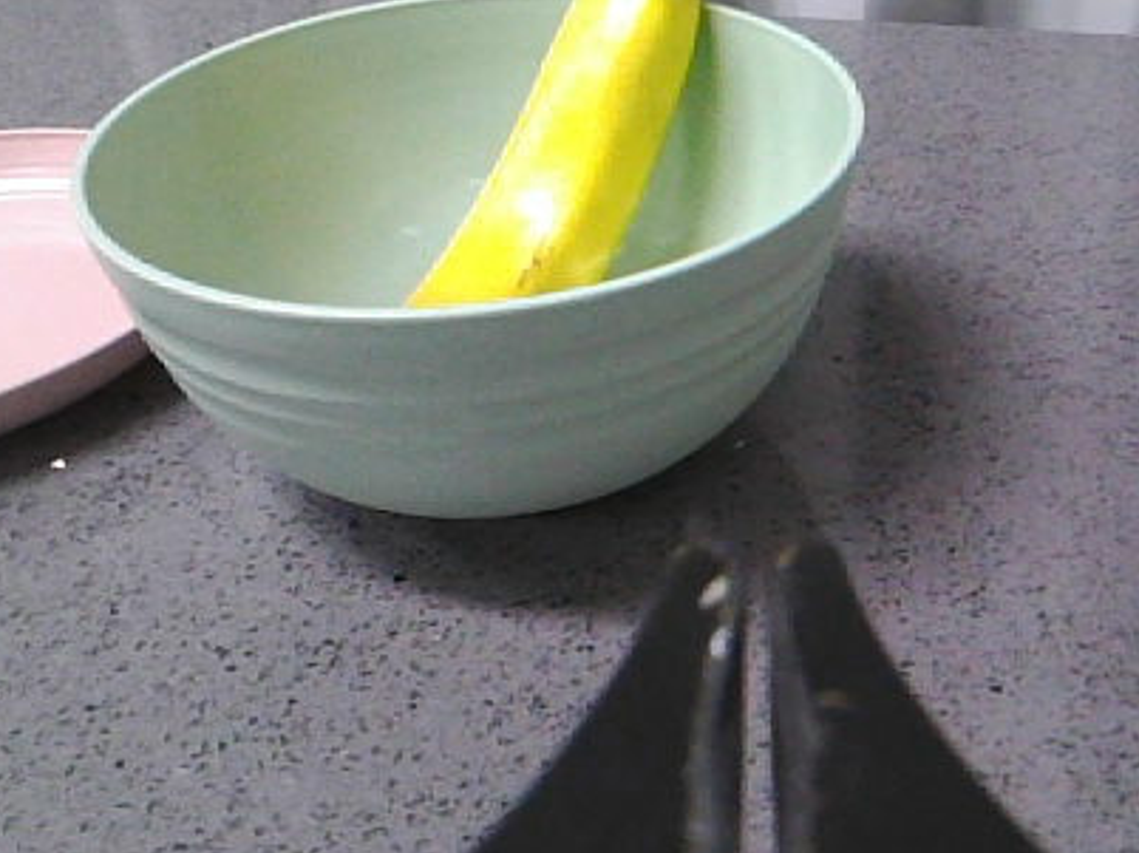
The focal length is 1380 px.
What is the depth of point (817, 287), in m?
0.34
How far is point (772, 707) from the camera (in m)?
0.10
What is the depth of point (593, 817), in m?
0.07
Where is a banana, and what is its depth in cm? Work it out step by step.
Pixel: (553, 208)
Endpoints: (525, 104), (649, 173)
Size in the image = sqrt((649 - 525)**2 + (173 - 104)**2) = 142 px
Physical size ~ 4.1 cm
Depth = focal length * physical size / size in the image = 1380 * 4.1 / 142 = 39.8 cm
